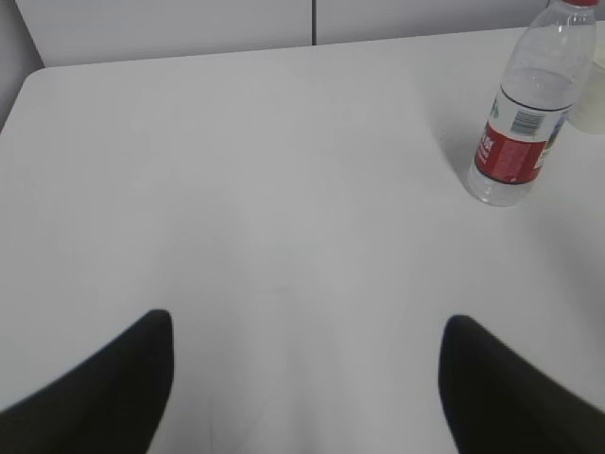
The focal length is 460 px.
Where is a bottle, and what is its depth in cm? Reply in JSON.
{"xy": [546, 70], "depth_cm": 36.4}
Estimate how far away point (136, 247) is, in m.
0.440
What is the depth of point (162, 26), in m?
0.660
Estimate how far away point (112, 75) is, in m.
0.645
